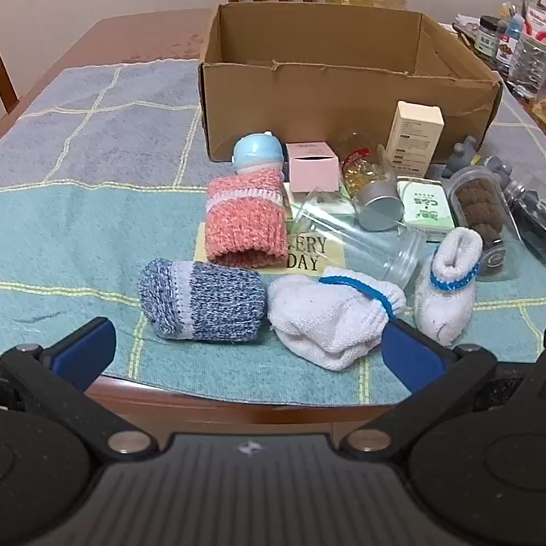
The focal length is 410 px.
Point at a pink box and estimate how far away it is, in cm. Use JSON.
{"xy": [313, 162], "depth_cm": 30.8}
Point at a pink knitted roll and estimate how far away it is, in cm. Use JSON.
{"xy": [246, 233], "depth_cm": 28.8}
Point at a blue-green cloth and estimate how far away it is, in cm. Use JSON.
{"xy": [91, 189], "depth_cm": 37.6}
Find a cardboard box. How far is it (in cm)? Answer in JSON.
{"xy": [291, 70], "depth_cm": 32.4}
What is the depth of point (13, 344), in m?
0.258
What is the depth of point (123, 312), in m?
0.281
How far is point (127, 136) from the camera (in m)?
0.436
